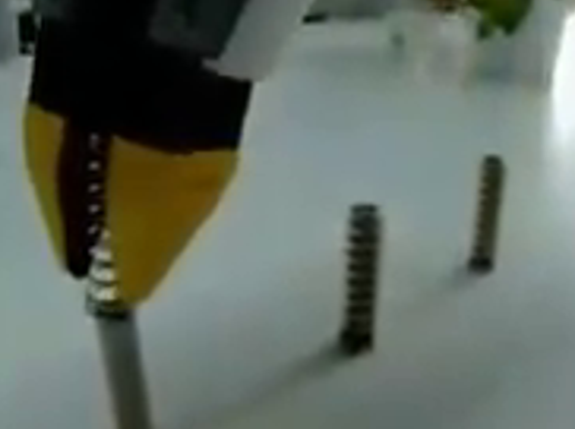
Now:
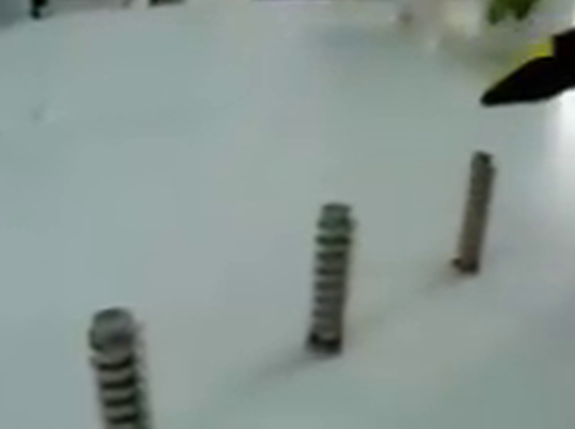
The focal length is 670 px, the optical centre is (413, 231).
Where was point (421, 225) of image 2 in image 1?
[434, 228]
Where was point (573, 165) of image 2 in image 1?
[570, 171]
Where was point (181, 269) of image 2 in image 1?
[203, 282]
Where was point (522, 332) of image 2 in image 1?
[538, 325]
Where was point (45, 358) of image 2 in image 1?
[78, 369]
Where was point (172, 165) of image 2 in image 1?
hidden
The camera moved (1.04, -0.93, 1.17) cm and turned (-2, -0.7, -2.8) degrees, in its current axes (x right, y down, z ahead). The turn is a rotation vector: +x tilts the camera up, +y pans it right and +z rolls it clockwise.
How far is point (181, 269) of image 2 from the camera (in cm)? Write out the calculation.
In image 1: (203, 282)
Lens distortion: too large to triangulate
Estimated depth ~ 30.0 cm
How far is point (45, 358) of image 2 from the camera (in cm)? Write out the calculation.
In image 1: (78, 369)
Lens distortion: too large to triangulate
Estimated depth ~ 22.5 cm
